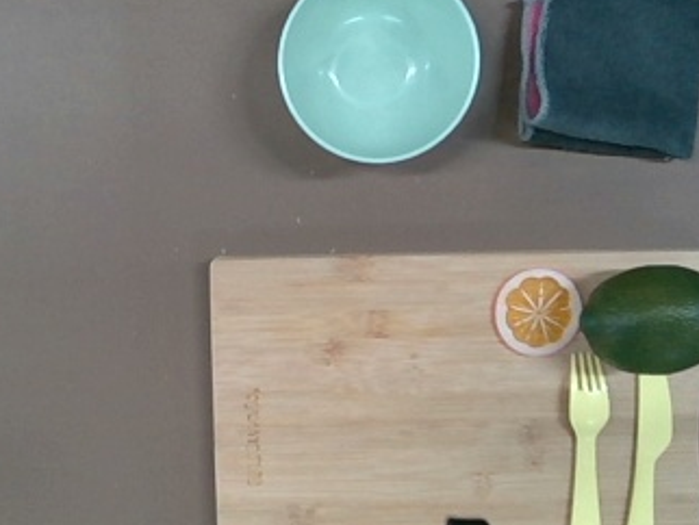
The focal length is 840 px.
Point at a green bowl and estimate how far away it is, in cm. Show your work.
Pixel: (376, 48)
Edge pixels: (278, 60), (478, 60)
Size in the image = 478 - 278 = 200 px
Actual size ≈ 12.0 cm
Depth = focal length × actual size / size in the image = 840 × 12.0 / 200 = 50.4 cm
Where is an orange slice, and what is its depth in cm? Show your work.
Pixel: (541, 302)
Edge pixels: (538, 270), (538, 354)
Size in the image = 354 - 270 = 84 px
Actual size ≈ 5.6 cm
Depth = focal length × actual size / size in the image = 840 × 5.6 / 84 = 56.0 cm
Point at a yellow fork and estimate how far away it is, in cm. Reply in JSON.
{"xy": [589, 402], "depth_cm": 54.5}
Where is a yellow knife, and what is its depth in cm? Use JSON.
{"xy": [656, 411], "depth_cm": 55.0}
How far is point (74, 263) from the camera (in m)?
0.574
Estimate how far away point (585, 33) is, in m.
0.526
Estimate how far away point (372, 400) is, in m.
0.560
